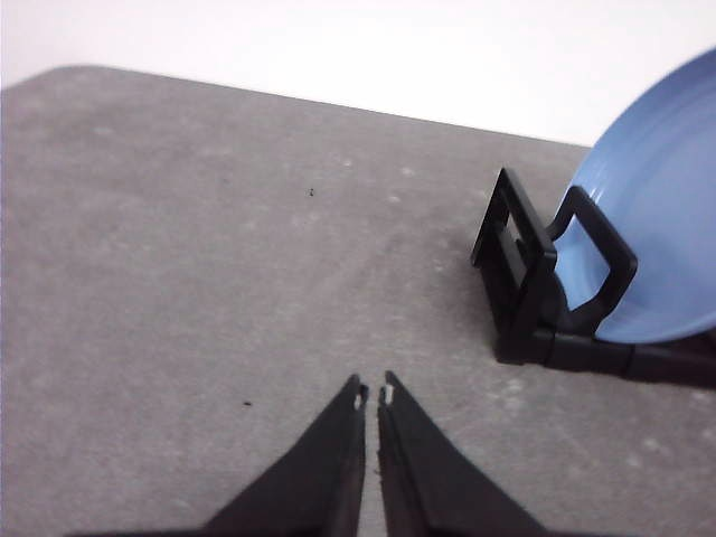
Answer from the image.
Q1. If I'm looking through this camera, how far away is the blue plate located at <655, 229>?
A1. Estimated at 34.4 cm.

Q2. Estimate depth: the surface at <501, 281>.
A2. Close to 34.3 cm.

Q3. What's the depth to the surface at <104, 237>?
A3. The camera is 34.9 cm from the surface at <104, 237>.

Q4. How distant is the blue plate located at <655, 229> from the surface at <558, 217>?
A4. They're about 6.4 cm apart.

